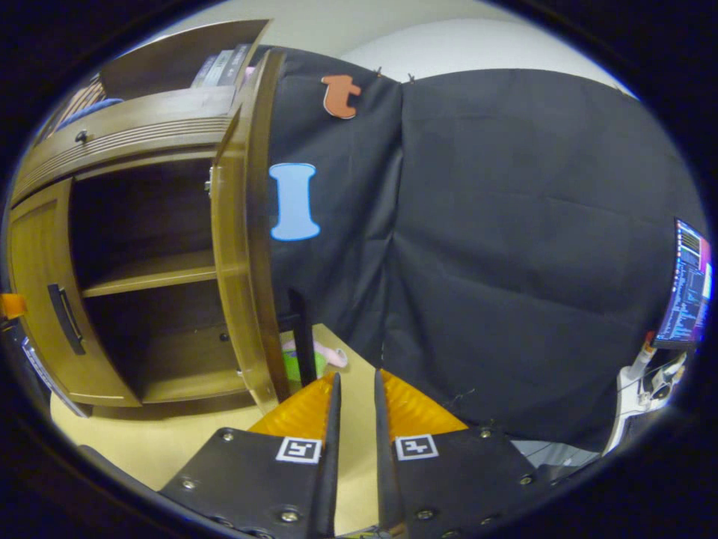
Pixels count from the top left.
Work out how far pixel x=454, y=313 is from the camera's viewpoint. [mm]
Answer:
Somewhere near 818 millimeters.
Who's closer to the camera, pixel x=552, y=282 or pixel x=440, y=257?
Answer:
Should be pixel x=552, y=282.
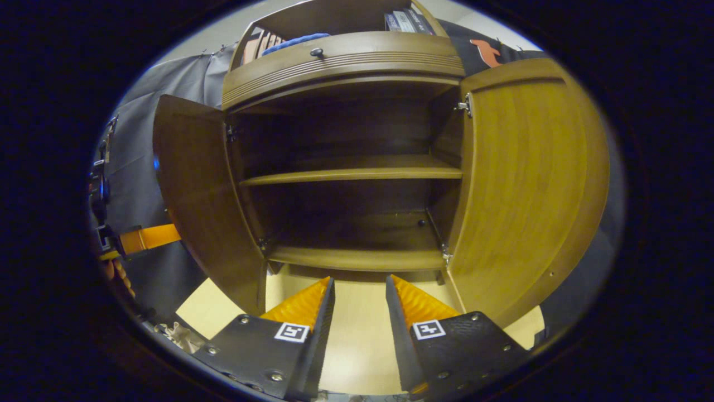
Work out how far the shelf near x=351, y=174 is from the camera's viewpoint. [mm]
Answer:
Somewhere near 308 millimeters.
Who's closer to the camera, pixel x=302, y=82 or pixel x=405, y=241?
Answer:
Should be pixel x=302, y=82.
